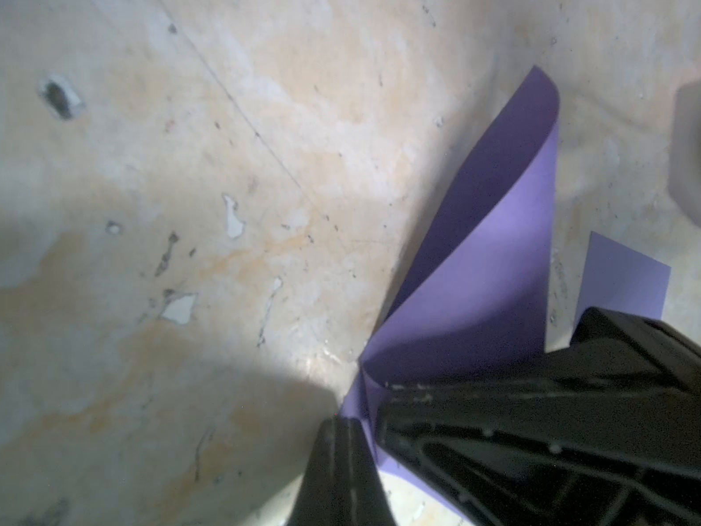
The camera's distance to the surface at (399, 107) comes out to 3.6 inches.
Checking the surface at (419, 279) against the surface at (219, 297), the one with less depth is the surface at (219, 297).
Out of the surface at (354, 371) and the surface at (549, 431), the one further from the camera is the surface at (354, 371).
The range from the camera to the surface at (323, 120) is 3.2 inches.
The vector from the surface at (219, 297) to the surface at (214, 333) has a length of 0.3 inches.
The estimated depth of the surface at (214, 333) from the camera is 2.9 inches.
